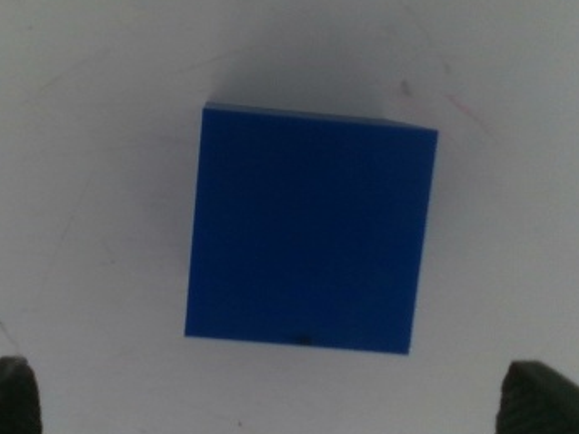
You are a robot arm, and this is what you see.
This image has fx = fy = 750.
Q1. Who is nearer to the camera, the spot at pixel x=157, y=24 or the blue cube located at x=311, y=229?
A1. the blue cube located at x=311, y=229

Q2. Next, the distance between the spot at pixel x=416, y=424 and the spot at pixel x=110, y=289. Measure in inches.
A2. 3.9 inches

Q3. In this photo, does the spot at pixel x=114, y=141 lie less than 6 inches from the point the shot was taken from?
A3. no

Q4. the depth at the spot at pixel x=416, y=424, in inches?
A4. 9.1 inches

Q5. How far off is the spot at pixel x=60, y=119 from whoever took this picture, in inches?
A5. 8.3 inches

